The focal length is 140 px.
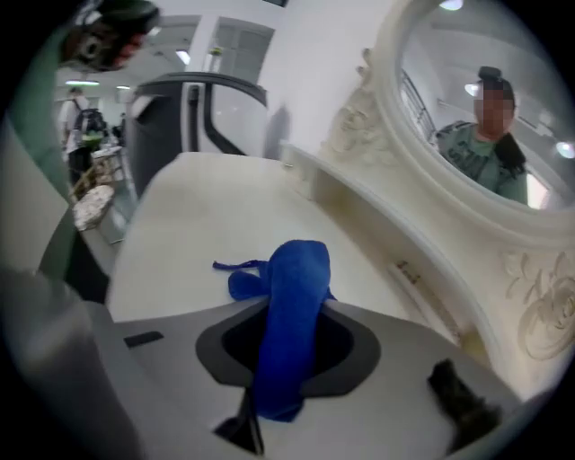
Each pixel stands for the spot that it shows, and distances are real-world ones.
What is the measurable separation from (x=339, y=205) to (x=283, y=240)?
19.8cm

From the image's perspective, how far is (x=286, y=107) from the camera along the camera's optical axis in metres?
0.597

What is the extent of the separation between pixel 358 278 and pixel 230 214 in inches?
8.30

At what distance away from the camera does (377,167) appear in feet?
0.770

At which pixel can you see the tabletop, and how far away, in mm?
[189, 225], 158 mm

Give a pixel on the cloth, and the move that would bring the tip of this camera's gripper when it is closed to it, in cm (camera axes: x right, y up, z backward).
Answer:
(293, 288), offset (1.0, 1.5, 2.3)

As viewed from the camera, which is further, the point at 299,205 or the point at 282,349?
the point at 299,205

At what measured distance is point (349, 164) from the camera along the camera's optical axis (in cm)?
29.6

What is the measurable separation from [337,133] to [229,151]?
44.4 cm

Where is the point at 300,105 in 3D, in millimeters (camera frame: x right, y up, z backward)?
(51, 572, -489)

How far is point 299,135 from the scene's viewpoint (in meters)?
0.524

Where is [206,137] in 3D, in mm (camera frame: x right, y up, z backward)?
(-326, 366, -419)

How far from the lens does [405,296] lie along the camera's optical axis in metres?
0.162

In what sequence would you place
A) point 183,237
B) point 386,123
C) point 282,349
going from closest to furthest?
point 282,349
point 183,237
point 386,123

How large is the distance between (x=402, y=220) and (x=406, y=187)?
124 millimetres

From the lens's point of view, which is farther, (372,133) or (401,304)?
(372,133)

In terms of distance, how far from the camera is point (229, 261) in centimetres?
14.1

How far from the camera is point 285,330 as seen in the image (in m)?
0.072

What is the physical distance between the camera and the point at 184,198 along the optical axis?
0.194 meters
